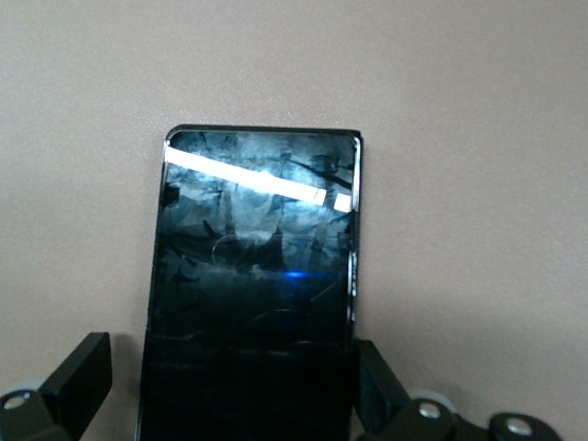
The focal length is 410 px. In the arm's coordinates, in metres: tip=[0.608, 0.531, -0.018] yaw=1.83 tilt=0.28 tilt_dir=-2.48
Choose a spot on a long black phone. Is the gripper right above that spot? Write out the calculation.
Long black phone: at (252, 290)
Spot straight below the gripper: (234, 345)
Error right in the image: about 0.011 m
Error up in the image: about 0.024 m
Image right, in the arm's axes = (cos(yaw), sin(yaw)) = (cos(1.83), sin(1.83)) = (-0.256, 0.967)
Image up, in the arm's axes = (-sin(yaw), cos(yaw)) = (-0.967, -0.256)
Move = error right * image right + error up * image up = 0.011 * (-0.256, 0.967) + 0.024 * (-0.967, -0.256) = (-0.026, 0.004) m
Goal = tip + move = (0.608, 0.531) + (-0.026, 0.004) = (0.582, 0.535) m
Distance to move = sqrt((-0.026)^2 + 0.004^2) = 0.026 m
Lined up (within 0.02 m)? 0.026 >= 0.02, so no
